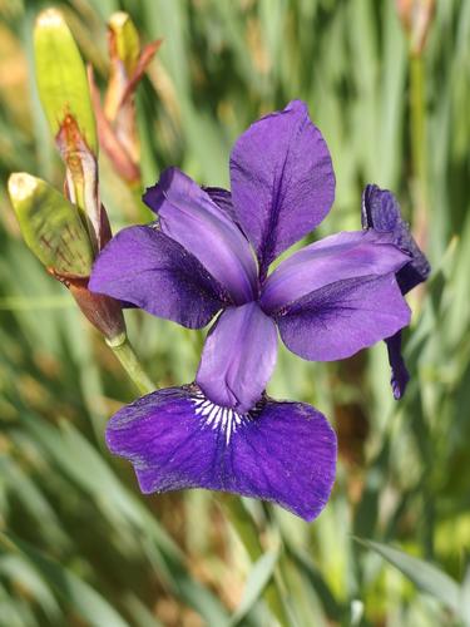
Tell me if the iris at pixel x=252, y=315 is beyond 0.7 m from the camera. Yes or no?
no
Tell me if point x=379, y=312 is nearer to the camera than 0.2 m. Yes or no?
no
What's the camera depth reading for the green pointed bud sheath at pixel x=69, y=114, in meters? A rough figure will do. Leave out the unit.
0.30
What's the 3D distance the iris petal at pixel x=227, y=449 to the iris at pixel x=252, y=315, in meters? A rough figure will do. Leave out the unit.
0.03
how far between the green pointed bud sheath at pixel x=69, y=114 and point x=134, y=238
Give it in meters. A rough figure will do. Leave out the unit.
0.03
